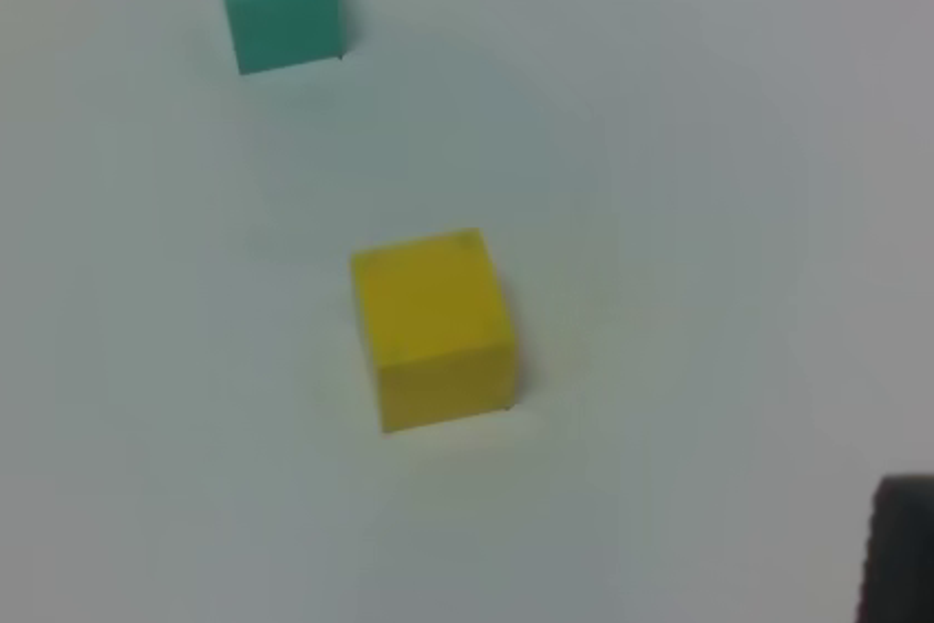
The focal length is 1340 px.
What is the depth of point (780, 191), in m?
0.447
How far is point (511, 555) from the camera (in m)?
0.371
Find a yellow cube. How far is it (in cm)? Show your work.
Pixel: (442, 347)
Edge pixels: (421, 241), (456, 417)
Size in the image = sqrt((456 - 421)**2 + (417 - 241)**2) = 179 px
Real size ~ 5.2 cm
Depth = focal length * real size / size in the image = 1340 * 5.2 / 179 = 38.9 cm
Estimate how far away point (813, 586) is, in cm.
36.2
